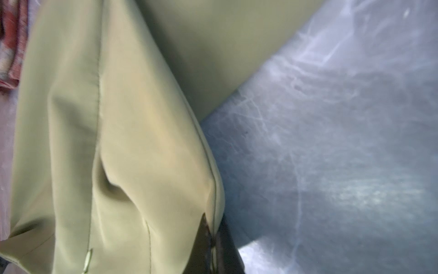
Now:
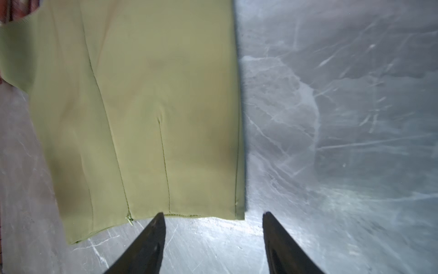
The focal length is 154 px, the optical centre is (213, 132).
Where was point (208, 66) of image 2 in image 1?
out of view
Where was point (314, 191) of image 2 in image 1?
[361, 72]
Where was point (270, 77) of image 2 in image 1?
out of view
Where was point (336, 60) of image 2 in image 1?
out of view
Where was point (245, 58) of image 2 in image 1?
out of view
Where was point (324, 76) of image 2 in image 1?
out of view
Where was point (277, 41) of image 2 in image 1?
out of view
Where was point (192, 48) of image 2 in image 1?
out of view
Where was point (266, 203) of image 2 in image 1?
[290, 117]
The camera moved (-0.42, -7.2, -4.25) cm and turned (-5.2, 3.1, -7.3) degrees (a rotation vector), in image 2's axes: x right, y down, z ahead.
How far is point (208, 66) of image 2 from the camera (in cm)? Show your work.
Match in image 1: out of view, so can't triangulate
Depth by eye ≈ 16.1 cm
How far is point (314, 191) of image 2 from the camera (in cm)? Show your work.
Match in image 1: (361, 72)
Lens distortion: small
Without the rotation = (361, 72) rotated by (5.2, -3.1, 7.3) degrees = (357, 78)
Disparity in y = 78 − 191 = -113 px
Pixels from centre = 78 − 132 = -54 px
Depth = (focal length × move down − pixels from centre × move ahead) ÷ disparity = (154 × (-7.2) − (-54) × (-4.25)) ÷ (-113) = (-1108.8 − 229.5) ÷ (-113) = -1338.3 ÷ (-113) = 11.8 cm
